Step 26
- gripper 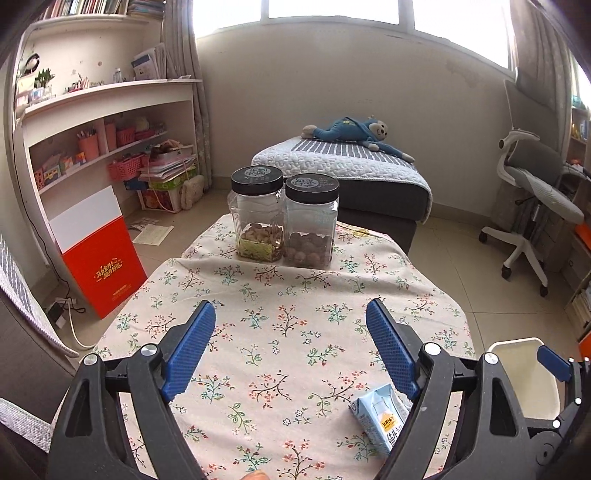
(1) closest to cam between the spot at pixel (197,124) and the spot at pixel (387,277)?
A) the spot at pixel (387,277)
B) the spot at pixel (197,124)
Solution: A
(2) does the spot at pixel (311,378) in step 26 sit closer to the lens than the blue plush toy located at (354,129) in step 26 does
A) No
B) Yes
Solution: B
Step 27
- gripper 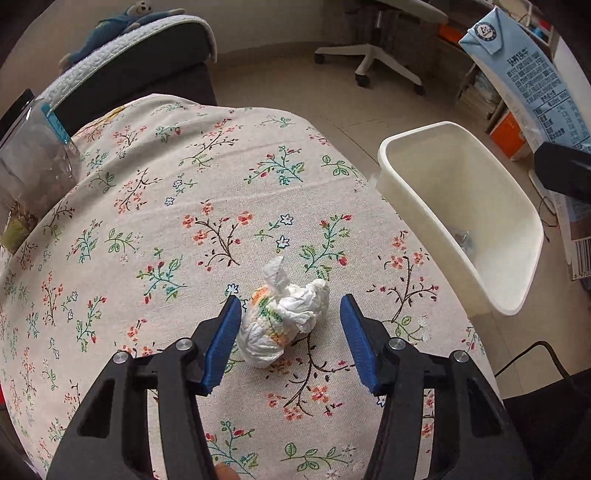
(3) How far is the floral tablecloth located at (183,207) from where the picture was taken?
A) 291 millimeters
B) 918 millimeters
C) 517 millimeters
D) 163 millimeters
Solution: D
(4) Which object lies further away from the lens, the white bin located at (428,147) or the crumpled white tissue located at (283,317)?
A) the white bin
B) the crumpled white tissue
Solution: A
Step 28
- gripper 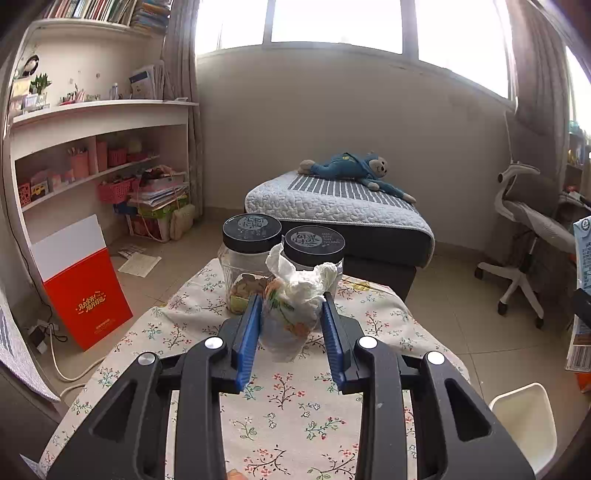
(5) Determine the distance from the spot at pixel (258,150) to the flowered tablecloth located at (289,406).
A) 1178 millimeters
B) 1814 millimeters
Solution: A
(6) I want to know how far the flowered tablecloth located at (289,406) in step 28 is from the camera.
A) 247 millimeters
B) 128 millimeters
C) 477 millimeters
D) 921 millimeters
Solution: A
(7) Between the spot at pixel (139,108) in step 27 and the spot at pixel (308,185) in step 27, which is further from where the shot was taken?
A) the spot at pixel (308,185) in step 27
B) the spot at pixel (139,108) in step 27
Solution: B
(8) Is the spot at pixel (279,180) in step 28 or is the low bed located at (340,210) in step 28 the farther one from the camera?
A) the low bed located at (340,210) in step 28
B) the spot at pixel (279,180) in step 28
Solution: B
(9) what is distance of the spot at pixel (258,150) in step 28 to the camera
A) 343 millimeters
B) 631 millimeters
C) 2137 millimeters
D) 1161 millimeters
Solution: D
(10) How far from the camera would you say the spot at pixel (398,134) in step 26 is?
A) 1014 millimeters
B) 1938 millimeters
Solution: A
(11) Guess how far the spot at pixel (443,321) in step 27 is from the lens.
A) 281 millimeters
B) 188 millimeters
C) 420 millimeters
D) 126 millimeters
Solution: D
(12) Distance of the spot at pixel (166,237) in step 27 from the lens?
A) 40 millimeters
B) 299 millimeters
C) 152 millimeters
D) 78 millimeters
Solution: C
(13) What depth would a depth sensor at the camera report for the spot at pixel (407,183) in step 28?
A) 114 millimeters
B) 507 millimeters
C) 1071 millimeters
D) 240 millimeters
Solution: C
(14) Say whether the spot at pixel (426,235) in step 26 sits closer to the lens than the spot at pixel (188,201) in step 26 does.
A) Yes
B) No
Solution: A
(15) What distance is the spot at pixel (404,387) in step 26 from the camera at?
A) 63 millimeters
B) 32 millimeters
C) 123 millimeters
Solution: A
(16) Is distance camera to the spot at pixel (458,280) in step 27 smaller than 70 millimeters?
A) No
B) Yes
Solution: A
